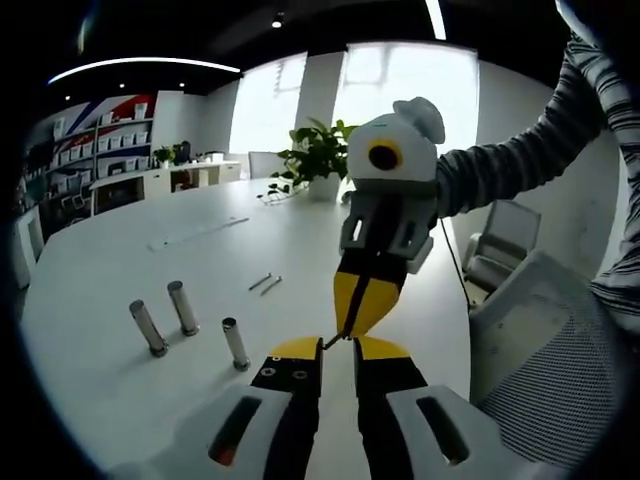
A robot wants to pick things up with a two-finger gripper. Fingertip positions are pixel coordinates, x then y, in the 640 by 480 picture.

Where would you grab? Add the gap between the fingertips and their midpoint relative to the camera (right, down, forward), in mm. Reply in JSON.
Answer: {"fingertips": [[220, 346], [251, 343]], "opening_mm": 30, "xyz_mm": [-90, 93, 166]}

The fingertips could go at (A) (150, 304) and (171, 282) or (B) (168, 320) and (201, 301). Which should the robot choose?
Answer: B

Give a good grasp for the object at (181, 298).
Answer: [[166, 313], [197, 302]]

